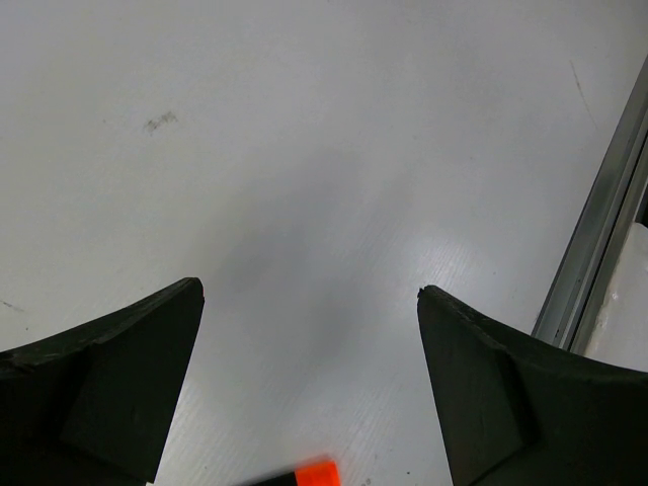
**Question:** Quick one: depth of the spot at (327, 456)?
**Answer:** about 0.313 metres

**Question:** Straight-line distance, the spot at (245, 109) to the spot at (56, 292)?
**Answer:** about 0.206 metres

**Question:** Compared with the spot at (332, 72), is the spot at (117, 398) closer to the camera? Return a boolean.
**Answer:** true

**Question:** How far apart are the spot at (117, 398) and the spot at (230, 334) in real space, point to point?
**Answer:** about 0.222 metres

